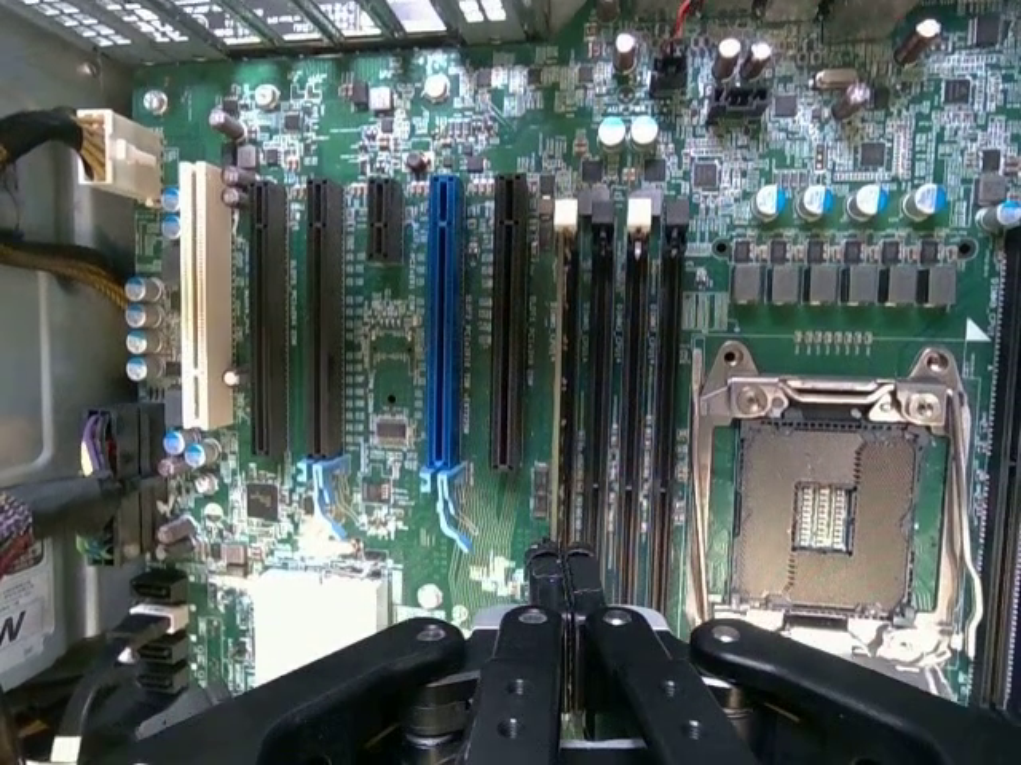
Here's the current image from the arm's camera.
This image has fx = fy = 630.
### 2.5 cm wide hole, the bare CPU socket pass or not
No

